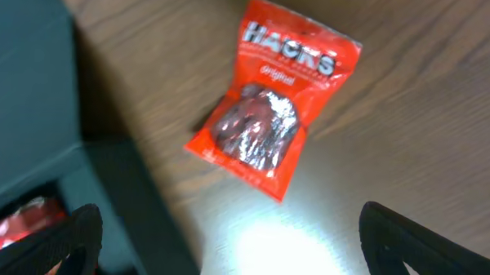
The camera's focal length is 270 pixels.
how far r the fingers from the container at (24, 104)
Tell me briefly.
Answer:
Estimated at 28.9 cm.
